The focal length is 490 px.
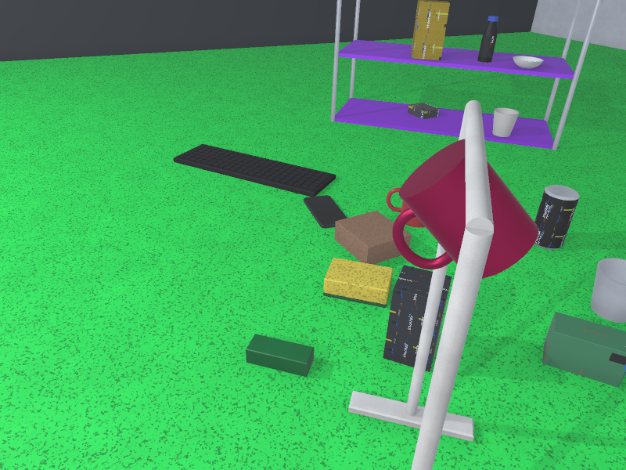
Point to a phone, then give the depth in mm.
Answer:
(324, 210), 1125 mm

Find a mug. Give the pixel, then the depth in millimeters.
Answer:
[447,213], 377 millimeters

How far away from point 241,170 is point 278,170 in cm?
9.7

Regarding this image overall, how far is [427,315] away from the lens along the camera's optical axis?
1.807 ft

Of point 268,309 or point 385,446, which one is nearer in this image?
point 385,446

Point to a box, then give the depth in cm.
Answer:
[368, 237], 95.4 cm

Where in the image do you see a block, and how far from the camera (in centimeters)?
(280, 355), 69.8 centimeters

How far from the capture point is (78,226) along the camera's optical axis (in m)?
1.038

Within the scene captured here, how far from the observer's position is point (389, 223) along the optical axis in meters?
1.006

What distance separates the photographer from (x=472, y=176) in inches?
11.36

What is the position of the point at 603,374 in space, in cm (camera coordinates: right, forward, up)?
(41.9, 70.4, -20.0)

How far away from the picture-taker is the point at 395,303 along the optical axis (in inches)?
26.82

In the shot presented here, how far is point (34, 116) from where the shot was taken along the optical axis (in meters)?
1.651

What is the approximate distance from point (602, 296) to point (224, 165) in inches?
35.99

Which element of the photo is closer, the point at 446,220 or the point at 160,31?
the point at 446,220

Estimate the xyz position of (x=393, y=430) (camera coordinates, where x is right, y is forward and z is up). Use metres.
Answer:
(0.103, 0.629, -0.251)

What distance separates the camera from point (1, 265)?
0.909 metres

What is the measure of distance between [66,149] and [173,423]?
41.96 inches

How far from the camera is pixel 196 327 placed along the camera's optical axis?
0.781 m

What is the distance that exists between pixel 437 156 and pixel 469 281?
0.625 feet

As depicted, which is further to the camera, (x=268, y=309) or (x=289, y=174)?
(x=289, y=174)
